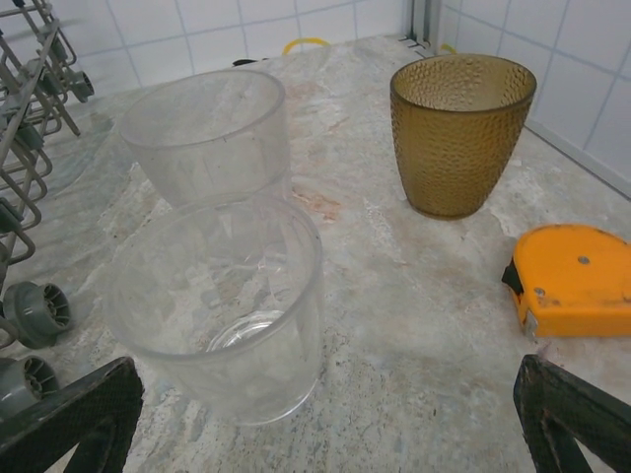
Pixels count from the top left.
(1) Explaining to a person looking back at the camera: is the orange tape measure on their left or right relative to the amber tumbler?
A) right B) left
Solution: B
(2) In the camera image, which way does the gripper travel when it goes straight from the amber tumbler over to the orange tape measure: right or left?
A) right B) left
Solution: A
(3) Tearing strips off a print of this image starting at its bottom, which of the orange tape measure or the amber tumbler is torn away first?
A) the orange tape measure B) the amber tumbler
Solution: A
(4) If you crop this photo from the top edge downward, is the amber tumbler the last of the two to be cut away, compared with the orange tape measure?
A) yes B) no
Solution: B
